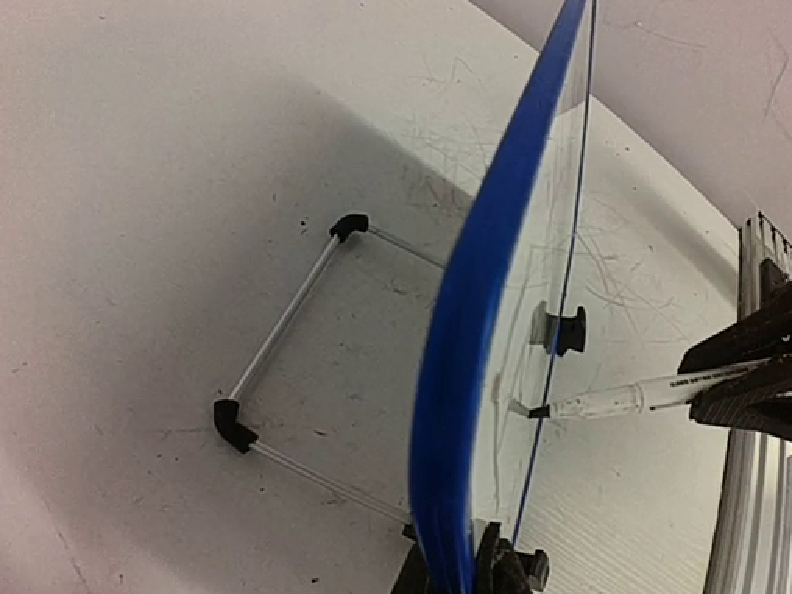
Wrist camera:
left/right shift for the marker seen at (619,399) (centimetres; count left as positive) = -4.6
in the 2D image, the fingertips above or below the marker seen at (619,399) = below
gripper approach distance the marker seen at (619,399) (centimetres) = 6.1
